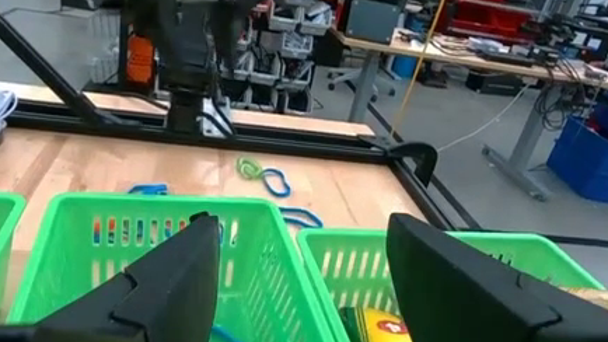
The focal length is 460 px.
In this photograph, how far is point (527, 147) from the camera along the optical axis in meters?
3.111

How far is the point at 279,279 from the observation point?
0.216 metres

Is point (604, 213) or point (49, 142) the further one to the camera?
point (604, 213)

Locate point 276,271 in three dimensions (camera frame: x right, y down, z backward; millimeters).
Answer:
(-14, 48, -220)

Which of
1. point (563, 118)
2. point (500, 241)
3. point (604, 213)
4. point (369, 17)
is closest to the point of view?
point (500, 241)

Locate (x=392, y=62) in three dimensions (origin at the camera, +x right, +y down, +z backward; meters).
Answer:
(0.843, -1.049, -4.416)

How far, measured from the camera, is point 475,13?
12.167 feet

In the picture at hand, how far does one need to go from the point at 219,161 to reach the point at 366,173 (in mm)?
250

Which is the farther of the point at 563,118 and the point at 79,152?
the point at 563,118

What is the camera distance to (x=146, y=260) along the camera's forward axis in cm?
7.7

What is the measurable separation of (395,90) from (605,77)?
5.964ft

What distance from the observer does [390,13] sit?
2.307 m

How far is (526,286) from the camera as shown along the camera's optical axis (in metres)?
0.073

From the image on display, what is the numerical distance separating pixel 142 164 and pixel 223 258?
445 mm

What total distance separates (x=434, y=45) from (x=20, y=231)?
8.141 ft

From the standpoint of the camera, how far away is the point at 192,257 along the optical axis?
7.9 centimetres

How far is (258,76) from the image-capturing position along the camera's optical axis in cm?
235.4

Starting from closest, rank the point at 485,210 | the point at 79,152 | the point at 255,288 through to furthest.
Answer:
the point at 255,288, the point at 79,152, the point at 485,210

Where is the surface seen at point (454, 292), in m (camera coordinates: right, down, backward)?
(0.025, 0.020, -0.079)

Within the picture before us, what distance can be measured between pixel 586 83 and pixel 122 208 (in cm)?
289.3

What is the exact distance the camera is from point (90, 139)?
676 millimetres

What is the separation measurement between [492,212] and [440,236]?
2.809 meters

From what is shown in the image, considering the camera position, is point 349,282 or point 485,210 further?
point 485,210
